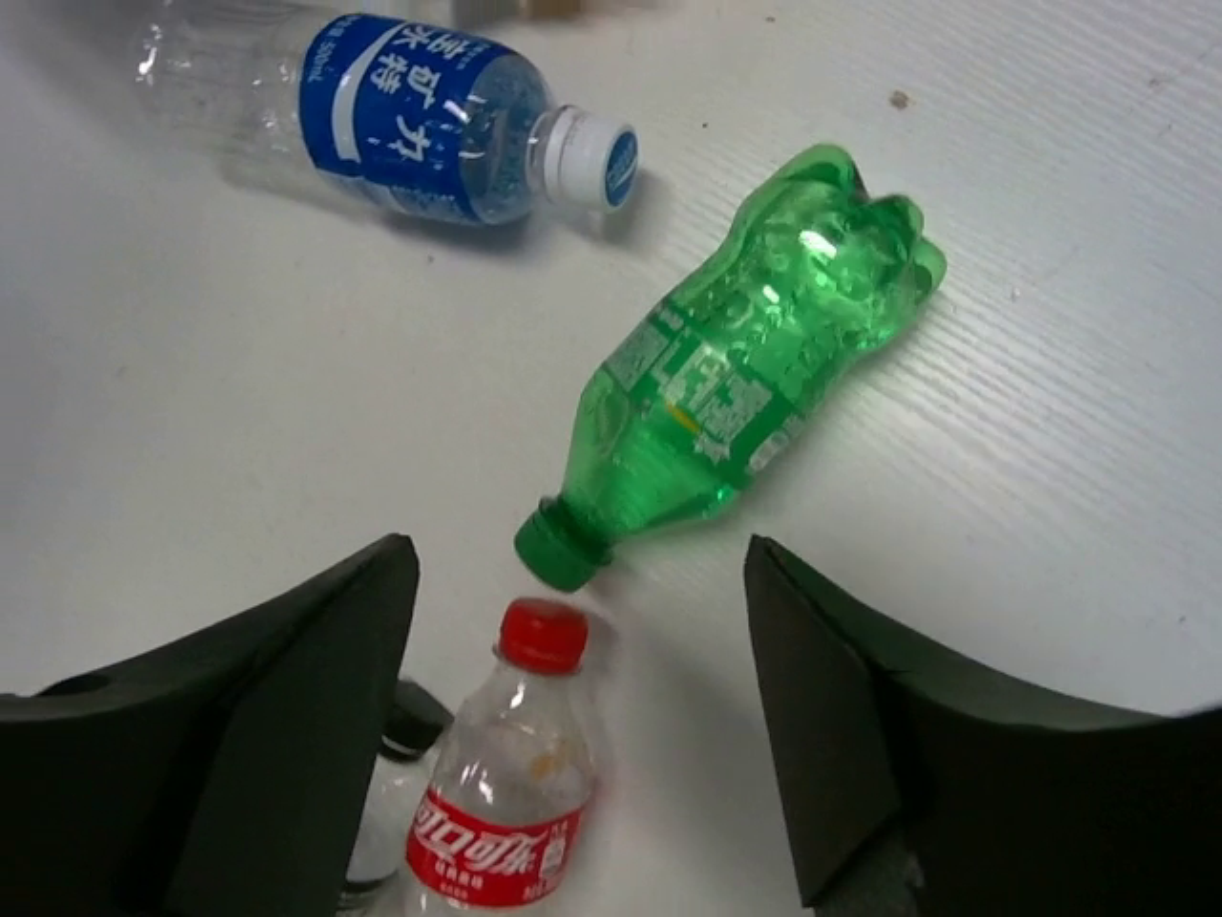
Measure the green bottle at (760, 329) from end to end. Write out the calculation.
Actual span: about 16.0 cm
Opposite edges: (524, 563), (894, 197)
Apparent span = sqrt((894 - 524)^2 + (563 - 197)^2) = 520 px
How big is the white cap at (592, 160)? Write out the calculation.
Actual span: about 3.1 cm
Opposite edges: (547, 149), (634, 171)
Apparent span = sqrt((634 - 547)^2 + (171 - 149)^2) = 90 px
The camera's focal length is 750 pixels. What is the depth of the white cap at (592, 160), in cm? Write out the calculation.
Distance from the camera = focal length * actual span / apparent span = 750 * 3.1 / 90 = 25.8 cm
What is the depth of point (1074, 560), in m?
0.235
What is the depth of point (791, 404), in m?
0.219
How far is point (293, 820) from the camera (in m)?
0.093
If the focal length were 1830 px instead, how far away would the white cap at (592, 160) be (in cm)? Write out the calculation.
Distance from the camera = focal length * actual span / apparent span = 1830 * 3.1 / 90 = 63.0 cm
